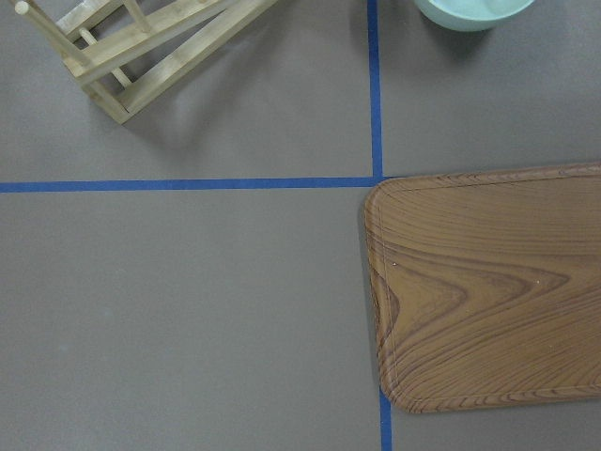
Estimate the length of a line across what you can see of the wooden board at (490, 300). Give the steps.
True span ≈ 21.3 cm
Opposite edges: (481, 173), (499, 405)
Apparent span = √((499 - 481)² + (405 - 173)²) = 233 px
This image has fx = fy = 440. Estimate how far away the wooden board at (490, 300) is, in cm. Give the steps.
Distance from the camera = focal length · true span / apparent span = 440 · 21.3 / 233 = 40.2 cm
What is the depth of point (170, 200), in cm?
43.0
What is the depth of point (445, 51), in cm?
44.3
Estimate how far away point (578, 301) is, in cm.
40.2
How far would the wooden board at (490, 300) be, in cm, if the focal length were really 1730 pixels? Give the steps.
Distance from the camera = focal length · true span / apparent span = 1730 · 21.3 / 233 = 158.2 cm
